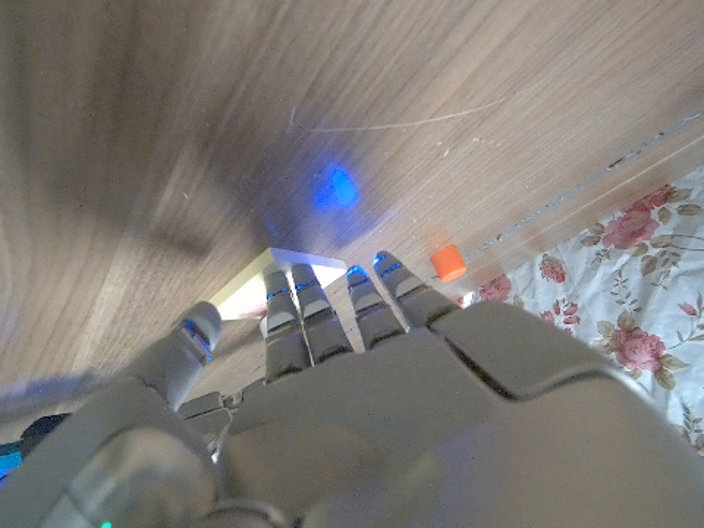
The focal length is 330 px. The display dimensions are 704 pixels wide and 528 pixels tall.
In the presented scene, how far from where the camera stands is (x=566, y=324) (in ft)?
1.803

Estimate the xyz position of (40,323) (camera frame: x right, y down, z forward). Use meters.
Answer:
(-0.163, 0.029, 0.159)

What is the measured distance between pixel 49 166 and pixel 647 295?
0.633 meters

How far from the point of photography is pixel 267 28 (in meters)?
0.089

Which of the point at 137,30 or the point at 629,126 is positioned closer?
the point at 137,30

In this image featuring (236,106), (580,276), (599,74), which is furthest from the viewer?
(580,276)

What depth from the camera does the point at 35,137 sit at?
8.6 cm

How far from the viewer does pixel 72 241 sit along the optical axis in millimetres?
122

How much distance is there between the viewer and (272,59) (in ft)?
0.318

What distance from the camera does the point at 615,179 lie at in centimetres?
36.1

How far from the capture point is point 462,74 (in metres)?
0.136

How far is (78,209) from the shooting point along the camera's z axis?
111 millimetres

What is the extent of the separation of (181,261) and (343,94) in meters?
0.111

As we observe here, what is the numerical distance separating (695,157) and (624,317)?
20.2 cm

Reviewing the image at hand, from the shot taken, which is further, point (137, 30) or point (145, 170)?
point (145, 170)

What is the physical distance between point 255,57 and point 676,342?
0.595 meters

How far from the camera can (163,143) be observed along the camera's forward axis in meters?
0.104

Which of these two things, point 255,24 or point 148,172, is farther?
point 148,172

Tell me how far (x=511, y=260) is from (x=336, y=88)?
0.473 metres

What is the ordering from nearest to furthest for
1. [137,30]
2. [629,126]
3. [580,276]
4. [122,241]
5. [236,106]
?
[137,30] → [236,106] → [122,241] → [629,126] → [580,276]

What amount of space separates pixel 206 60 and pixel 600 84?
199 mm

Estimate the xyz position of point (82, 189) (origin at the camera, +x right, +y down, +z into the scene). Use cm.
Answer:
(-9.2, -2.3, 10.5)

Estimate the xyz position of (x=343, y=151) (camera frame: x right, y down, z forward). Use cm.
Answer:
(-0.4, -4.5, 14.6)
